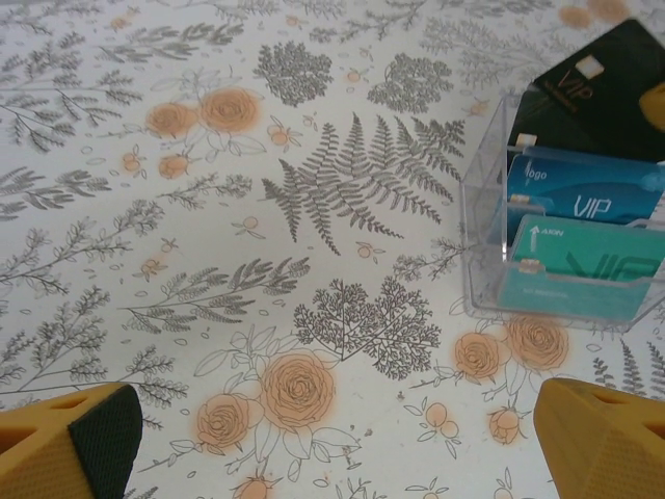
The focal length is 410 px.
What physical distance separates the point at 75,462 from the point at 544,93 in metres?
0.254

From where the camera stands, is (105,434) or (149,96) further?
(149,96)

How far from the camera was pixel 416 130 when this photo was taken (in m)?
0.299

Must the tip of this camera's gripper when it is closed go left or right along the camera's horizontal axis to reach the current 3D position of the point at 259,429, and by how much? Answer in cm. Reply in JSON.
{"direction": "left", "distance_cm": 3.8}

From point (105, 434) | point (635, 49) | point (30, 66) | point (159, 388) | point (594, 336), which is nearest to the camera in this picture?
point (105, 434)

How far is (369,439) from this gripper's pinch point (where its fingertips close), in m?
0.142

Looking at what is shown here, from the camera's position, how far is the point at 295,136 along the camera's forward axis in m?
0.286

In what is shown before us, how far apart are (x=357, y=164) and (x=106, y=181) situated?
6.47 inches

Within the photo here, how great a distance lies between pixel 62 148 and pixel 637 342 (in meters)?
0.388

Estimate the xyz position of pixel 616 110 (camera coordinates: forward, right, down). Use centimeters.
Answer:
(20.8, 14.8, -7.1)

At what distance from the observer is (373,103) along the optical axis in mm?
304

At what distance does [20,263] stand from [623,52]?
33.3cm

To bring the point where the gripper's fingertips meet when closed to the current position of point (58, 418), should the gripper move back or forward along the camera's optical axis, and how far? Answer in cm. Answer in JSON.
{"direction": "back", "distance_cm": 2.0}

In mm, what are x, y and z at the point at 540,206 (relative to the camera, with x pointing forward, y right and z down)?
(229, 120, -24)

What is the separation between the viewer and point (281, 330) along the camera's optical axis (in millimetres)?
235

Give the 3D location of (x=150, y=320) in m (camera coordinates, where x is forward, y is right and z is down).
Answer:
(0.230, -0.100, 0.040)

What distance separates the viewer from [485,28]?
34.7 cm

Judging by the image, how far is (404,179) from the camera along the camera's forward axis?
11.08 inches

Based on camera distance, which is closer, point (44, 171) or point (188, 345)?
point (188, 345)

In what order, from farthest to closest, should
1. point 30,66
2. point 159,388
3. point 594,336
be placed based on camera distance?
point 30,66
point 594,336
point 159,388

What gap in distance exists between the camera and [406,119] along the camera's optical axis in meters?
0.302

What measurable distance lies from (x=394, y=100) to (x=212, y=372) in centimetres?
22.9

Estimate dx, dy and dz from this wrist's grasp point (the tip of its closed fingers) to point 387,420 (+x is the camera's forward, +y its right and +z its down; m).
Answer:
(0.129, 0.030, 0.058)

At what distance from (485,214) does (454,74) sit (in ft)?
0.471

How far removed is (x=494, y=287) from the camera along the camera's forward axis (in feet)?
0.783

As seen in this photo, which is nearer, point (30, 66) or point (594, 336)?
point (594, 336)

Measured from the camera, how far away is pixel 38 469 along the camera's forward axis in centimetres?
6.4
